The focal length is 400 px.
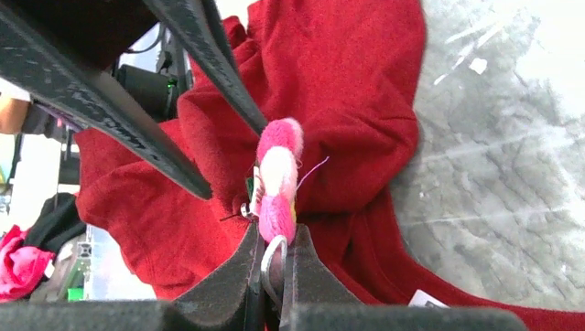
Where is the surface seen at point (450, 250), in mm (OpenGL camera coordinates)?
(66, -36, -164)

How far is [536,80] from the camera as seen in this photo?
149 mm

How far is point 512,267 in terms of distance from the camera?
0.143 metres

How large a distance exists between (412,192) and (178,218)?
0.266 metres

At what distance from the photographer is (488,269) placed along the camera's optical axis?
15.0cm

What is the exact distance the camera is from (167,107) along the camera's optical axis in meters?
0.460

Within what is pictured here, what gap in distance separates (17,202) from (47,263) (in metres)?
1.902

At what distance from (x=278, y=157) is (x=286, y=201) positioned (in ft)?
0.046

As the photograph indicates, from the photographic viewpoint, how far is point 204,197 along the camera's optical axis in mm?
150

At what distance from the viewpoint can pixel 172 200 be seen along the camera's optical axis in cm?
39.3

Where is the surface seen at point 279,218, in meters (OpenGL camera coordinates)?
(-0.004, -0.016, -0.116)

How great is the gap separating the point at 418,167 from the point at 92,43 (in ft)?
0.491

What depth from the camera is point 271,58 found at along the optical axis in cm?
26.9

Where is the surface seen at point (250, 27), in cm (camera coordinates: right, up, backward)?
(-3.6, 11.7, -34.4)

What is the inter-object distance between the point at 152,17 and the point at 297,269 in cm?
13.2

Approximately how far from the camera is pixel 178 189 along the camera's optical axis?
0.389m

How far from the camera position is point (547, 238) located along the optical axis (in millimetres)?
135

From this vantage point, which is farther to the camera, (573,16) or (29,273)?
(29,273)

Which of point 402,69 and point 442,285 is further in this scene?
point 402,69

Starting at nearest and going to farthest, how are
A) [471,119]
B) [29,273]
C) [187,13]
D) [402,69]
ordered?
[187,13] → [471,119] → [402,69] → [29,273]

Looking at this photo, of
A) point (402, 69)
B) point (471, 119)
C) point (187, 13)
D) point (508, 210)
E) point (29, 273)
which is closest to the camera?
point (187, 13)

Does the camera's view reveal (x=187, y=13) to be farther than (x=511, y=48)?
No
